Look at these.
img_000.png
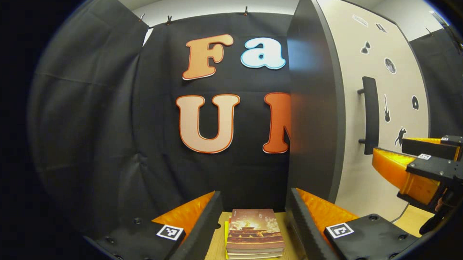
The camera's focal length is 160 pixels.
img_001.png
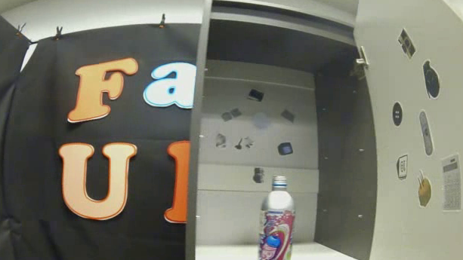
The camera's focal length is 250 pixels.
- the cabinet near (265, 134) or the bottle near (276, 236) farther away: the cabinet
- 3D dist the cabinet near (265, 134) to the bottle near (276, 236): 37 cm
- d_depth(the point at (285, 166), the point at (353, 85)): 12 cm
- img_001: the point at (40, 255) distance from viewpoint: 59 cm
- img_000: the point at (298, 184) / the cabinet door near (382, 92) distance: 35 cm
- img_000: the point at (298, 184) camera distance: 39 cm
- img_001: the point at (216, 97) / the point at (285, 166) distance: 29 cm
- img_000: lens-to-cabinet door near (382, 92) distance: 18 cm
